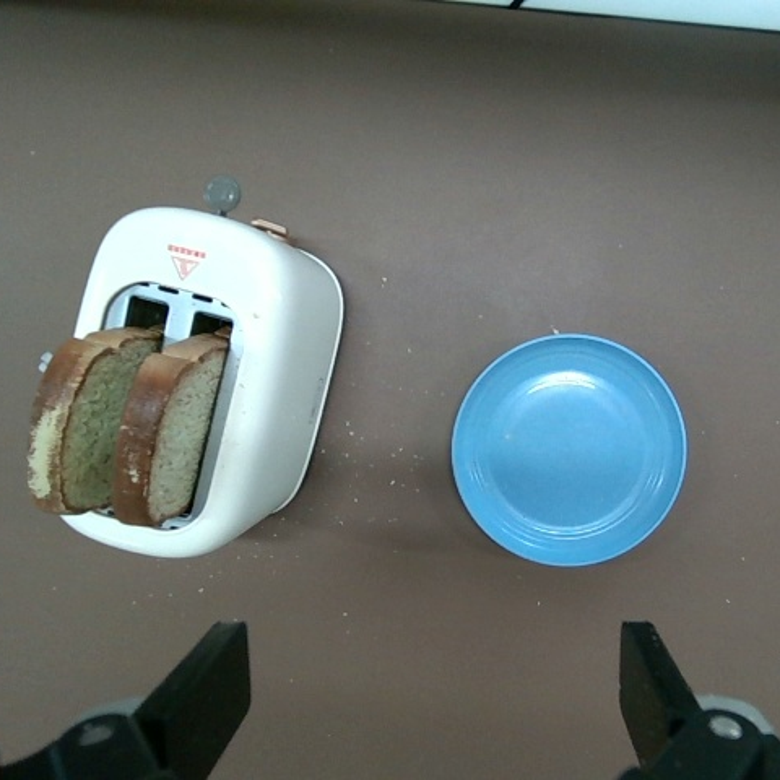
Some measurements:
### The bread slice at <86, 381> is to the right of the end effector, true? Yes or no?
No.

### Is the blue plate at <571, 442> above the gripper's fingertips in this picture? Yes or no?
Yes.

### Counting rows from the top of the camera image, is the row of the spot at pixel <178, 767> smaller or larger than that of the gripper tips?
Larger.

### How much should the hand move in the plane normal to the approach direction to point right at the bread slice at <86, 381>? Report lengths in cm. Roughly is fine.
Left by 20 cm; up by 6 cm.

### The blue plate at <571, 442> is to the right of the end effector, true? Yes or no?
Yes.

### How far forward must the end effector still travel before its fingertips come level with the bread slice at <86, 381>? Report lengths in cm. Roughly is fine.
17 cm.

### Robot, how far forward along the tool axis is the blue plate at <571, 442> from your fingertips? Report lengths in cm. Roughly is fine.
38 cm.

